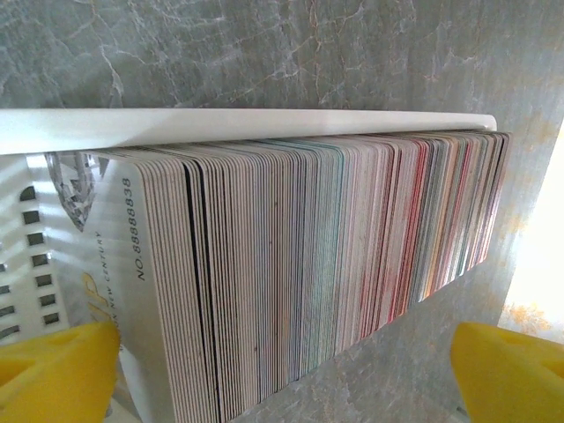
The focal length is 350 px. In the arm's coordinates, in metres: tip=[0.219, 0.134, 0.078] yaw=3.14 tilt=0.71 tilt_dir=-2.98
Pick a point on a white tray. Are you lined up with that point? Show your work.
White tray: pixel (247, 123)
Spot straight below the gripper: (261, 317)
Gap right in the image ≈ 0.007 m (as if seen from straight overhead; perspective puts the point's pixel left of the landing spot)
Gap up in the image ≈ 0.054 m
Image right, in the arm's axes = (cos(yaw), sin(yaw)) = (cos(3.14), sin(3.14)) = (-1.000, 0.002)
Image up, in the arm's axes = (-sin(yaw), cos(yaw)) = (-0.002, -1.000)
Move = gap right × image right + gap up × image up = 0.007 × (-1.000, 0.002) + 0.054 × (-0.002, -1.000) = (-0.007, -0.054) m
Goal = tip + move = (0.219, 0.134) + (-0.007, -0.054) = (0.212, 0.080) m
Distance to move = √((-0.007)² + (-0.054)²) = 0.054 m
Lined up (within 0.02 m)? 0.054 ≥ 0.02, so no
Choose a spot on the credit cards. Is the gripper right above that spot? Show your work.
Credit cards: pixel (308, 264)
Spot straight below the gripper: (261, 317)
Gap right in the image ≈ 0.019 m
Gap up in the image ≈ 0.011 m
Image right, in the arm's axes = (cos(yaw), sin(yaw)) = (cos(3.14), sin(3.14)) = (-1.000, 0.002)
Image up, in the arm's axes = (-sin(yaw), cos(yaw)) = (-0.002, -1.000)
Move = gap right × image right + gap up × image up = 0.019 × (-1.000, 0.002) + 0.011 × (-0.002, -1.000) = (-0.019, -0.011) m
Goal = tip + move = (0.219, 0.134) + (-0.019, -0.011) = (0.200, 0.123) m
Distance to move = √((-0.019)² + (-0.011)²) = 0.022 m
Lined up (within 0.02 m)? 0.022 ≥ 0.02, so no
